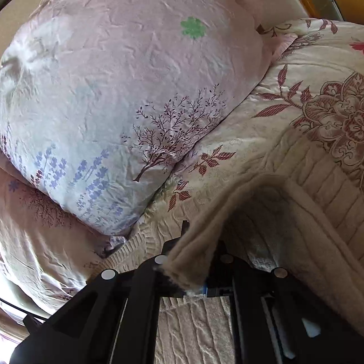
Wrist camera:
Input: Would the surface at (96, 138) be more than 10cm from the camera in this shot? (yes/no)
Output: yes
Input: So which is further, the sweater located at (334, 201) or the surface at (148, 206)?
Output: surface at (148, 206)
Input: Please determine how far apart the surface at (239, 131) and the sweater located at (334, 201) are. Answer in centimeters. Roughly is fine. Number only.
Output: 12
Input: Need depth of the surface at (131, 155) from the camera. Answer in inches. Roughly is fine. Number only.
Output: 7
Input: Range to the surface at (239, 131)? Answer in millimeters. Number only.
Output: 167
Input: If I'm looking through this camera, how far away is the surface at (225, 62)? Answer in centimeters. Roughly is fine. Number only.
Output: 13
